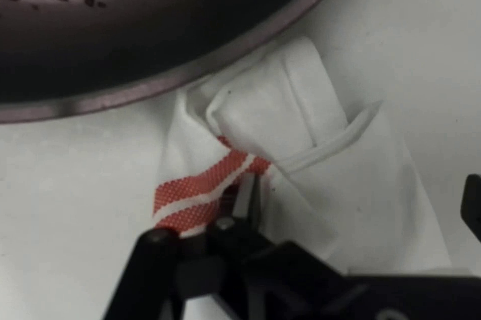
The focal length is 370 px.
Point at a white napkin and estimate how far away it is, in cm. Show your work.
Position in the image: (259, 113)
Opposite edges: (172, 120), (418, 176)
Size in pixels = sqrt((418 - 172)**2 + (176 - 120)**2) = 252 px
True size ~ 12.3 cm
Depth = focal length * true size / size in pixels = 370 * 12.3 / 252 = 18.1 cm
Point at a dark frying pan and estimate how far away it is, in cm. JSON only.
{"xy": [93, 34], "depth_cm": 15.4}
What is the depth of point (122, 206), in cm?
17.8
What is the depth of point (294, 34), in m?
0.180
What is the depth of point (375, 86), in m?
0.193
